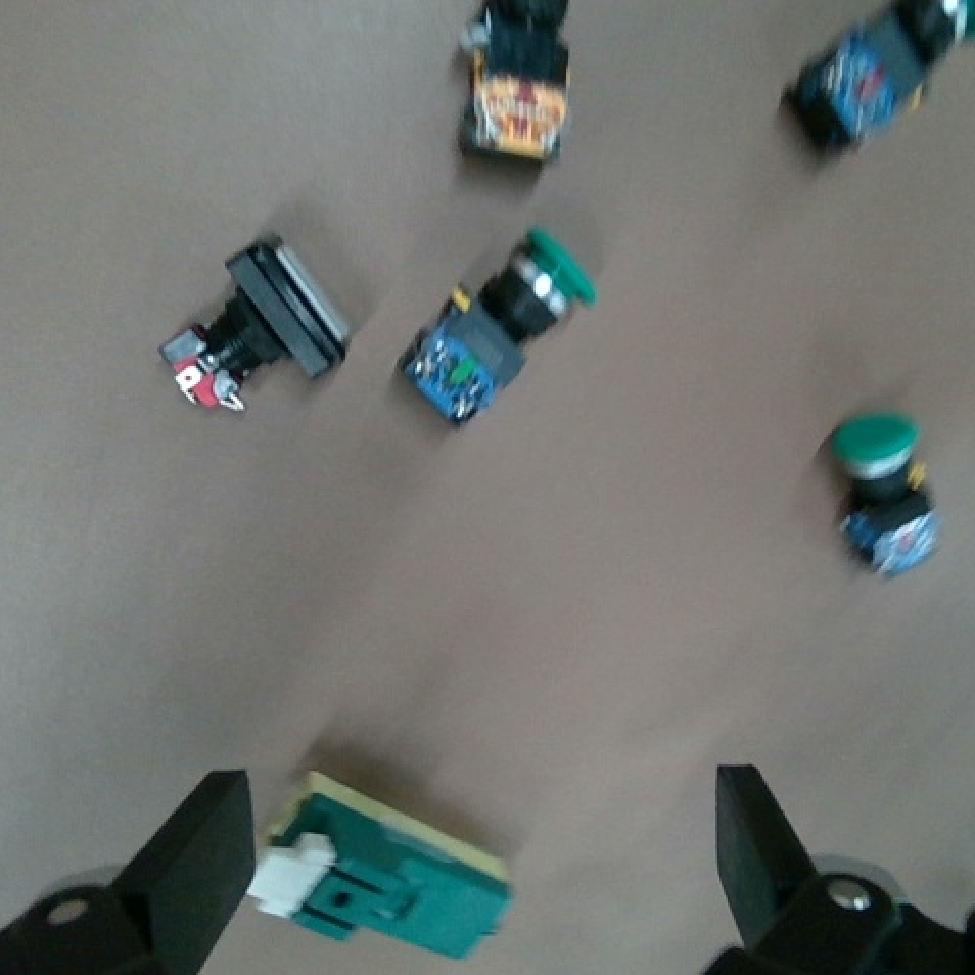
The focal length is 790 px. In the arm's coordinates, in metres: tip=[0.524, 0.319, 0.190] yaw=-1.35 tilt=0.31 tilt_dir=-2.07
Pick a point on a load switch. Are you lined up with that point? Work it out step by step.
Load switch: pixel (391, 890)
Where the gripper would land: (399, 496)
Error right in the image ≈ -0.019 m
Error up in the image ≈ -0.181 m
Image right, in the arm's axes = (cos(yaw), sin(yaw)) = (cos(-1.35), sin(-1.35)) = (0.219, -0.976)
Image up, in the arm's axes = (-sin(yaw), cos(yaw)) = (0.976, 0.219)
Move = error right · image right + error up · image up = -0.019 · (0.219, -0.976) + (-0.181) · (0.976, 0.219) = (-0.181, -0.021) m
Target = tip + move = (0.524, 0.319) + (-0.181, -0.021) = (0.343, 0.298) m
Length of the move = √((-0.181)² + (-0.021)²) = 0.182 m
Lined up (within 0.02 m)? 0.182 ≥ 0.02, so no
